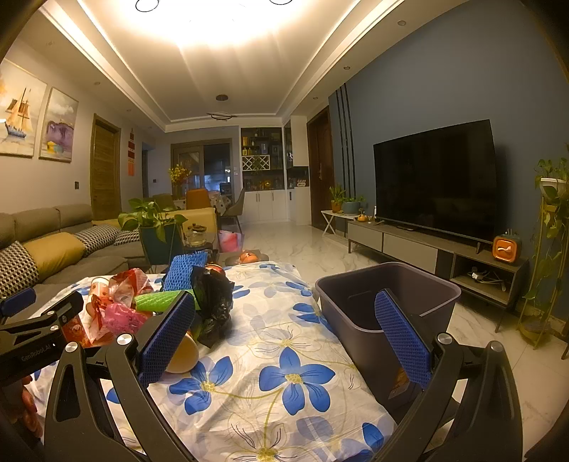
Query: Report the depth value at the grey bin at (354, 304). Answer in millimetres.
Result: 463 millimeters
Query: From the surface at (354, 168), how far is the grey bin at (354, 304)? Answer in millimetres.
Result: 2707 millimeters
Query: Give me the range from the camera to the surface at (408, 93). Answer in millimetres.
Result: 1581 millimeters
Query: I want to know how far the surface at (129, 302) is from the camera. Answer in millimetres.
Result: 301 millimeters
